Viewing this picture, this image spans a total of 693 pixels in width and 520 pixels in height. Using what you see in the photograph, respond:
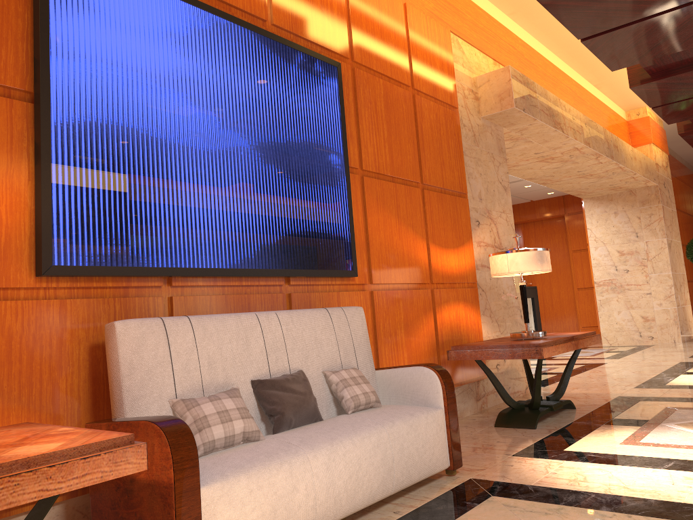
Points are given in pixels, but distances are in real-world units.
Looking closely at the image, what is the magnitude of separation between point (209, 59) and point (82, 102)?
31.6 inches

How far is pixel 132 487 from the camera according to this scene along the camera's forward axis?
2.01 metres

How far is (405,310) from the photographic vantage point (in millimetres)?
4341

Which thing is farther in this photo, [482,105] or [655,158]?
[655,158]

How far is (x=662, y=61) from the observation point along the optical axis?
657 centimetres

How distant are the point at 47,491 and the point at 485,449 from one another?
112 inches

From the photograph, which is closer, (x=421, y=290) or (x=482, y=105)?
(x=421, y=290)

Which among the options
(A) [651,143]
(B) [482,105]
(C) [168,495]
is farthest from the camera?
(A) [651,143]

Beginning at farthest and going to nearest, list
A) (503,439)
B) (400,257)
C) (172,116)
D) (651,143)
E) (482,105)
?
(651,143) > (482,105) > (400,257) > (503,439) > (172,116)

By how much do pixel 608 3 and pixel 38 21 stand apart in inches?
173

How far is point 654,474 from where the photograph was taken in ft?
9.61

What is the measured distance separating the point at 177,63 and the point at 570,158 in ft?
20.6

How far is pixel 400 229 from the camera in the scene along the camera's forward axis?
445 centimetres

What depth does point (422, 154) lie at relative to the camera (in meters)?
4.87

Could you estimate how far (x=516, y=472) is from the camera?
3153 mm

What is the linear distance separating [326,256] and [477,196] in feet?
8.03

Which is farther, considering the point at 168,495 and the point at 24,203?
the point at 24,203

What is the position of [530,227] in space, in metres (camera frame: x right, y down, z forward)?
(4.20, -0.19, 13.66)

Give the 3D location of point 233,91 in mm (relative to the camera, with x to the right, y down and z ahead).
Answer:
(-616, -783, 3257)

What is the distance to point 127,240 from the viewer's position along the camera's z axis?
2635mm

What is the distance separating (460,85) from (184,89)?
133 inches

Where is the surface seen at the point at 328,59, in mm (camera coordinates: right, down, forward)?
(-118, -1162, 3960)

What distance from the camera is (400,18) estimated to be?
4.90 metres
